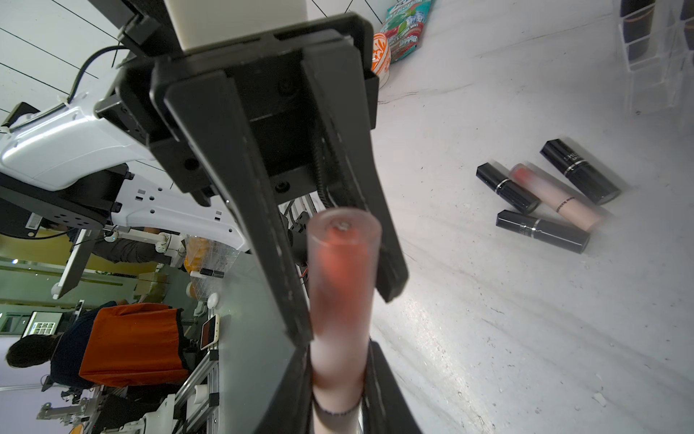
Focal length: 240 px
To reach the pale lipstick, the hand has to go right.
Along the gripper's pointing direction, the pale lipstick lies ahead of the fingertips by 6.8 inches.
